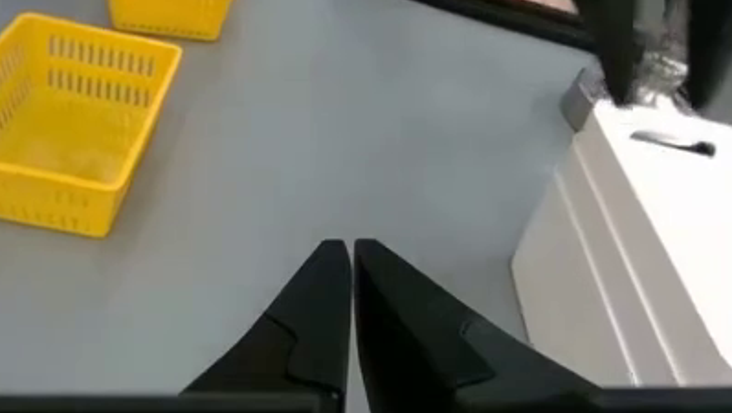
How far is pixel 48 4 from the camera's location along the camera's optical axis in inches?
19.56

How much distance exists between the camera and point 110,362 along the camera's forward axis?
0.959 ft

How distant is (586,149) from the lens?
348mm

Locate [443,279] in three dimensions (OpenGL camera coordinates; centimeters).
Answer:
(4.8, -4.7, -39.9)

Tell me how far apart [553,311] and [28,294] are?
285 millimetres

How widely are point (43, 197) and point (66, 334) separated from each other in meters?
0.074

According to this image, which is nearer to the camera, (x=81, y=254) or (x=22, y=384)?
(x=22, y=384)

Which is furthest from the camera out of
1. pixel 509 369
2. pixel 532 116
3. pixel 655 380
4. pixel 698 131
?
pixel 532 116

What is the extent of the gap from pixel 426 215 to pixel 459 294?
0.069m

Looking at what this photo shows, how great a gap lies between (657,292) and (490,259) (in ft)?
0.544

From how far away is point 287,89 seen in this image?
503mm

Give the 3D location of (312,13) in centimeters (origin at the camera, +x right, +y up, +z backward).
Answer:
(-5.6, 20.0, -61.6)

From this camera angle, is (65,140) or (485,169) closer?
(65,140)

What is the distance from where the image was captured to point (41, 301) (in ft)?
0.991

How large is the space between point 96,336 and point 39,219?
79 millimetres

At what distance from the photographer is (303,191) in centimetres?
42.0

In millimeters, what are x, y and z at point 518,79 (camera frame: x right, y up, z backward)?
(154, 130, -627)

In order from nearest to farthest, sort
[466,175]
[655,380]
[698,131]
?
1. [655,380]
2. [698,131]
3. [466,175]

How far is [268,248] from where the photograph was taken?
0.374 m

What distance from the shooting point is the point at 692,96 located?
0.264m

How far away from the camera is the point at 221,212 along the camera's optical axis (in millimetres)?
384

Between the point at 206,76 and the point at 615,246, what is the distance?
0.336 meters
